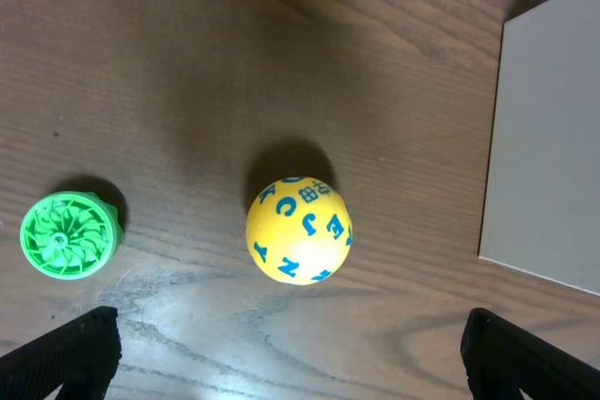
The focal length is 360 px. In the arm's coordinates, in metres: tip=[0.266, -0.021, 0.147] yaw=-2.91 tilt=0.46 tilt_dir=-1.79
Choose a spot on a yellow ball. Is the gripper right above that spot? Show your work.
Yellow ball: at (299, 226)
Spot straight below the gripper: (235, 238)
Error right in the picture ≈ 0.029 m
Error up in the picture ≈ 0.015 m
Picture right, in the arm's axes = (cos(yaw), sin(yaw)) = (cos(-2.91), sin(-2.91)) = (-0.973, -0.230)
Picture up, in the arm's axes = (-sin(yaw), cos(yaw)) = (0.230, -0.973)
Move = error right × picture right + error up × picture up = 0.029 × (-0.973, -0.230) + 0.015 × (0.230, -0.973) = (-0.025, -0.021) m
New position = tip + move = (0.266, -0.021) + (-0.025, -0.021) = (0.241, -0.042) m
Distance to move = √((-0.025)² + (-0.021)²) = 0.033 m
Lined up (within 0.02 m)? 0.033 ≥ 0.02, so no
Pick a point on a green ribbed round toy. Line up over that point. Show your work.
Green ribbed round toy: at (72, 232)
Spot straight below the gripper: (235, 238)
Error right in the picture ≈ -0.094 m
Error up in the picture ≈ 0.009 m
Picture right, in the arm's axes = (cos(yaw), sin(yaw)) = (cos(-2.91), sin(-2.91)) = (-0.973, -0.230)
Picture up, in the arm's axes = (-sin(yaw), cos(yaw)) = (0.230, -0.973)
Move = error right × picture right + error up × picture up = -0.094 × (-0.973, -0.230) + 0.009 × (0.230, -0.973) = (0.094, 0.013) m
New position = tip + move = (0.266, -0.021) + (0.094, 0.013) = (0.360, -0.008) m
Distance to move = √(0.094² + 0.013²) = 0.095 m
Lined up before moving (within 0.02 m)? 0.095 ≥ 0.02, so no
